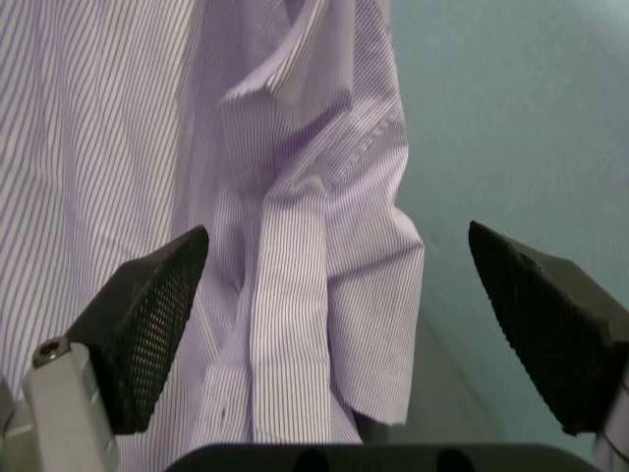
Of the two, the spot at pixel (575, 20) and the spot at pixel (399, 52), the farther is the spot at pixel (399, 52).
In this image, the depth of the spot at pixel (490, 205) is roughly 0.421 m.
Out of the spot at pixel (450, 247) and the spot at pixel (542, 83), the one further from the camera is the spot at pixel (450, 247).
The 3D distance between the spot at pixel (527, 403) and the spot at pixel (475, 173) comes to 0.246 m.
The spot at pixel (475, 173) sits 0.426 m from the camera.
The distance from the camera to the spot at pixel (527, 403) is 0.431 m.
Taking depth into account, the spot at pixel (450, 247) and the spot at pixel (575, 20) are 0.238 m apart.
